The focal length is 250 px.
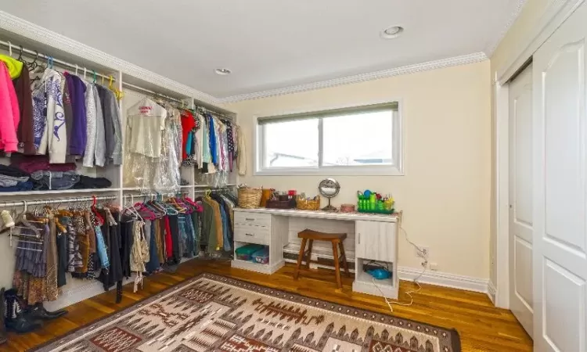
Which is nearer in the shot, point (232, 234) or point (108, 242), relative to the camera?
point (108, 242)

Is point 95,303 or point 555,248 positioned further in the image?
point 95,303

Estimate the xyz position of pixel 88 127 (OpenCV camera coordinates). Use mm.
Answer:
(-1733, -406, 2100)

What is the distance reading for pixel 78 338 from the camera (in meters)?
1.73

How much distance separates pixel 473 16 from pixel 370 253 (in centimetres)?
211

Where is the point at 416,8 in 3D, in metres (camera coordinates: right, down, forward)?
(0.87, -1.18, 1.75)

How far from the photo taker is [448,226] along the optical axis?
2.57 m

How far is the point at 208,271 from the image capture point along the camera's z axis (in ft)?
9.86

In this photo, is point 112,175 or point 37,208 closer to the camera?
point 37,208

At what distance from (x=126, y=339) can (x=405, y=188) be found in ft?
9.16

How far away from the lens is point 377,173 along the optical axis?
290cm

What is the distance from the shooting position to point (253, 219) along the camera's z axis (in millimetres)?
3053

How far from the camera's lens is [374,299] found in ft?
7.53

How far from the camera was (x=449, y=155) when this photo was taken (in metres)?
2.57

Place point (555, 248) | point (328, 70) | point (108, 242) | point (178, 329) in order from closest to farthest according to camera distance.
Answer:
point (555, 248), point (178, 329), point (108, 242), point (328, 70)

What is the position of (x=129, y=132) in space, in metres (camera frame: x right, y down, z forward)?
(-1.71, -0.45, 2.60)

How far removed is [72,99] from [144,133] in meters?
0.63

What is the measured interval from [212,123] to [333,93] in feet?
5.21

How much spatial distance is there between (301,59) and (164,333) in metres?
2.64

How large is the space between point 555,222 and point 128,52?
3399 mm

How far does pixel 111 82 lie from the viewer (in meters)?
2.41

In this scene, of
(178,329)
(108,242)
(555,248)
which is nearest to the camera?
(555,248)

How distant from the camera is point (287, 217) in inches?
131
